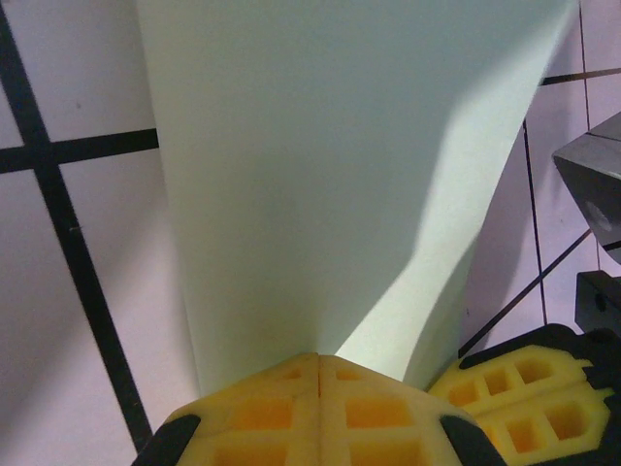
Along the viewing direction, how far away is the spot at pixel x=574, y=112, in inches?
approximately 9 in
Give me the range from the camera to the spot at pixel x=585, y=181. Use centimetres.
approximately 10 cm
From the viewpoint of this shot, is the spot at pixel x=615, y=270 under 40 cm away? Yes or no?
yes
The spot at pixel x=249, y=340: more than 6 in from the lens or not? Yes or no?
no
